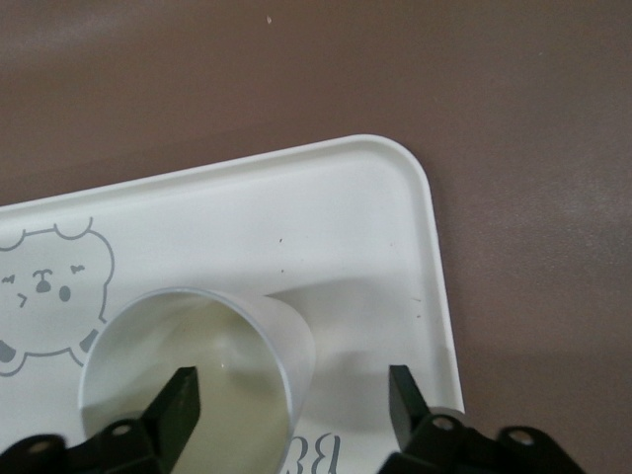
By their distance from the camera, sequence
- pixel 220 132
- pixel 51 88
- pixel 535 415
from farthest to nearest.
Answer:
pixel 51 88
pixel 220 132
pixel 535 415

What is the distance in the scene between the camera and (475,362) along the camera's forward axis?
18.5cm

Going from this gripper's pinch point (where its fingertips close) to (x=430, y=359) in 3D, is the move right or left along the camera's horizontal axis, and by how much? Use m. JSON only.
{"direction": "right", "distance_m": 0.065}

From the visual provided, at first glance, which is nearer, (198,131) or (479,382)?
(479,382)

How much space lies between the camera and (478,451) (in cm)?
10.2

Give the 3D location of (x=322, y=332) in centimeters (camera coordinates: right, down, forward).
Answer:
(0.2, 4.9, 19.9)

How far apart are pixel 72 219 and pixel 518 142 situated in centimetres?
25.9

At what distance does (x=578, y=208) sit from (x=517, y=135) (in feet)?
0.148

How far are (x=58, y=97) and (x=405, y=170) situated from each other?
0.747 feet

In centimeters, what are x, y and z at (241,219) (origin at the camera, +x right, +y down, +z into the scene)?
(-4.3, -1.0, 21.2)

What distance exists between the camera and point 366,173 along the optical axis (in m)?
0.198

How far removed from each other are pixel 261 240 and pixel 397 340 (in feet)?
0.290

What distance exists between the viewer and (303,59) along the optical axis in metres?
0.213

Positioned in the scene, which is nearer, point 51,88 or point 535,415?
point 535,415

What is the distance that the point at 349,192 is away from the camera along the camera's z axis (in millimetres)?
200

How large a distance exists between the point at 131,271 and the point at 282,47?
157mm

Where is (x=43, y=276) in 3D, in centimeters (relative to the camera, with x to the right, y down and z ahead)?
(-17.2, 2.4, 23.8)

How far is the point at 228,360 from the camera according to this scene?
0.678ft

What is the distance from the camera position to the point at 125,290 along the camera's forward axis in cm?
22.5

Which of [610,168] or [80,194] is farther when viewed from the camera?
[80,194]

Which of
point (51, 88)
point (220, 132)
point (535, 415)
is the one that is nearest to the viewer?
point (535, 415)

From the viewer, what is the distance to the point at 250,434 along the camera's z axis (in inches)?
7.15

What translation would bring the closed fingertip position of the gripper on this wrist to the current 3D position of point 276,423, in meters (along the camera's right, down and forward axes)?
(-0.010, 0.032, 0.026)

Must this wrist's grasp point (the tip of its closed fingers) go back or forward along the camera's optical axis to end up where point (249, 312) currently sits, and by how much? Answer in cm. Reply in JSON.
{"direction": "back", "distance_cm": 3.3}

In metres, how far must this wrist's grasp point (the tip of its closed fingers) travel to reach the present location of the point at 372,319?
0.052

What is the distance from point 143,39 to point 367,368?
237mm

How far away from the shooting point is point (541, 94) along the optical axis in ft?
0.613
